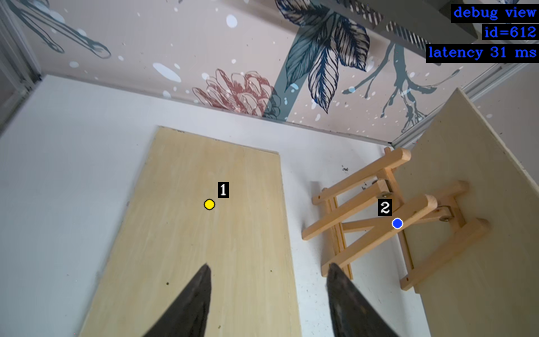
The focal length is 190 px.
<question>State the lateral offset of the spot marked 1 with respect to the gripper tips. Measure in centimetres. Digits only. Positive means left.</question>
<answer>+11.7</answer>
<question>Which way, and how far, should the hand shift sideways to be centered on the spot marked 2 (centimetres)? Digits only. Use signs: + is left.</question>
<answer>-17.3</answer>
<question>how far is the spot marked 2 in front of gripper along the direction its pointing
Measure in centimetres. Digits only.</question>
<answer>13.0</answer>
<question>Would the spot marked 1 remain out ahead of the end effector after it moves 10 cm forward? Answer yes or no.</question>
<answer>yes</answer>
